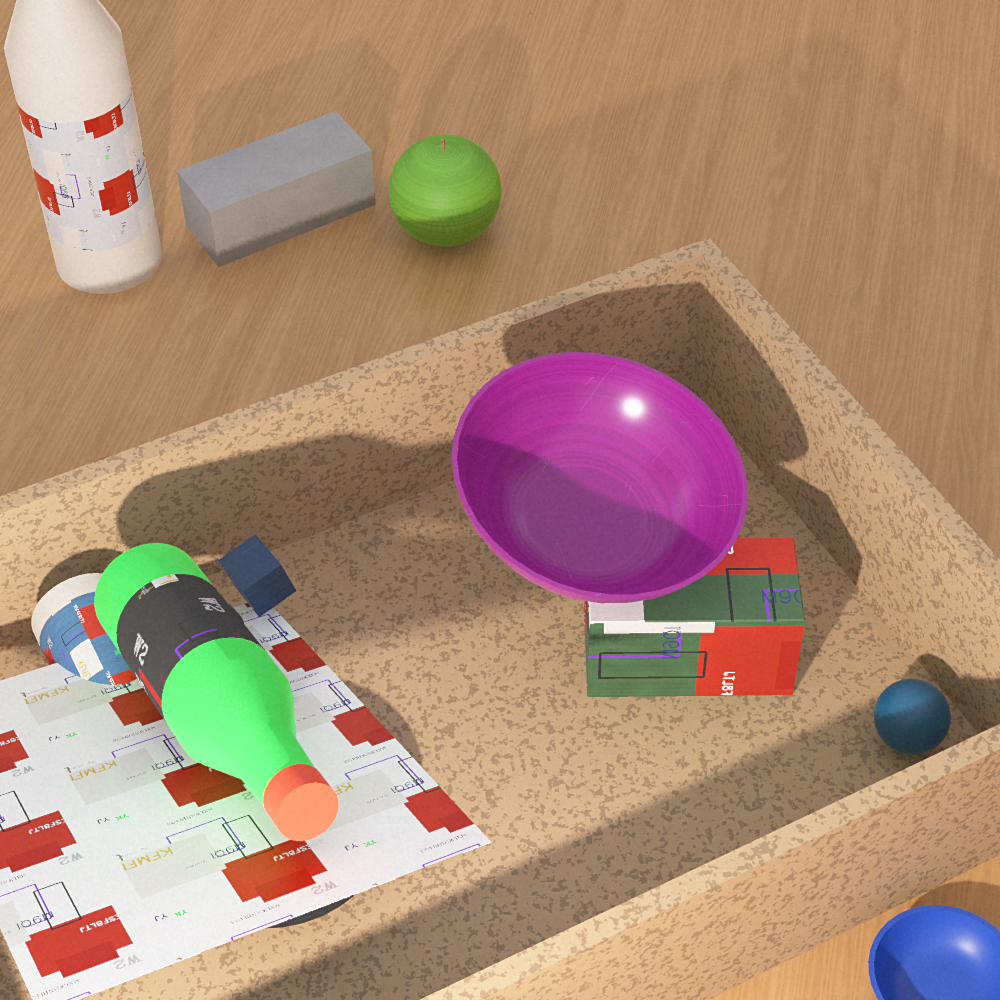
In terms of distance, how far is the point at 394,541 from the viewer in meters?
1.23

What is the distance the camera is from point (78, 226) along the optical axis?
4.416ft

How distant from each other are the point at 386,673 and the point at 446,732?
0.184 ft

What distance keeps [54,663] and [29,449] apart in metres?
0.24

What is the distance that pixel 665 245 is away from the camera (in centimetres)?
141.9

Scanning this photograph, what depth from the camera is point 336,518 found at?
4.057 ft

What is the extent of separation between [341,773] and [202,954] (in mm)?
160

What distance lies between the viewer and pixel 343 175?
1.42m

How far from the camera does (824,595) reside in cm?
119.9

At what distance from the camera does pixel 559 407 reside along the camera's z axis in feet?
3.78

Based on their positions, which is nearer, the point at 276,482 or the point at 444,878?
the point at 444,878

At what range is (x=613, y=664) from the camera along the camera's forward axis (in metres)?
1.13

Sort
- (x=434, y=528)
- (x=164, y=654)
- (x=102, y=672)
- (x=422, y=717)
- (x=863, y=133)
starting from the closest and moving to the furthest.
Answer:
1. (x=164, y=654)
2. (x=102, y=672)
3. (x=422, y=717)
4. (x=434, y=528)
5. (x=863, y=133)

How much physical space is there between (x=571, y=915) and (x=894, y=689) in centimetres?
22.3

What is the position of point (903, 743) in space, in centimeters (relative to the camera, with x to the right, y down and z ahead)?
(22.5, 13.6, 109.9)

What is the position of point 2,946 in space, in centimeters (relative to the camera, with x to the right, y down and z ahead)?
(-26.5, 23.8, 104.8)

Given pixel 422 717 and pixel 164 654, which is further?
pixel 422 717

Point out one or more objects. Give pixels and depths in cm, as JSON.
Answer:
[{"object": "bottle", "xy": [212, 682], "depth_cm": 93.6}, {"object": "box", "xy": [705, 631], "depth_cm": 110.4}]
